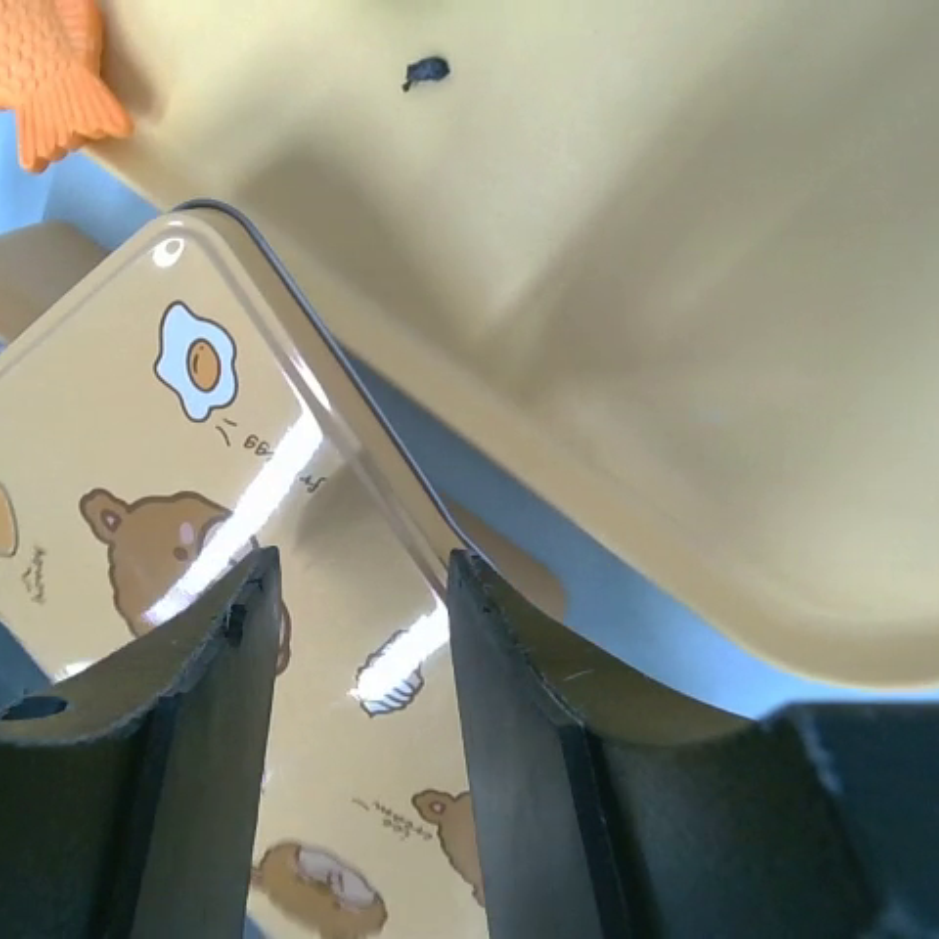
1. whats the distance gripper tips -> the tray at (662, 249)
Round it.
About 8 centimetres
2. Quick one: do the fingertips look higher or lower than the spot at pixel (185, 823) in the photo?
Higher
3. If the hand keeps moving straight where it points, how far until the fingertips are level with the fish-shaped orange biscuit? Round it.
About 10 centimetres
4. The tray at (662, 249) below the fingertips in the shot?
No
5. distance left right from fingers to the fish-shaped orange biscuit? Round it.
Left 8 centimetres
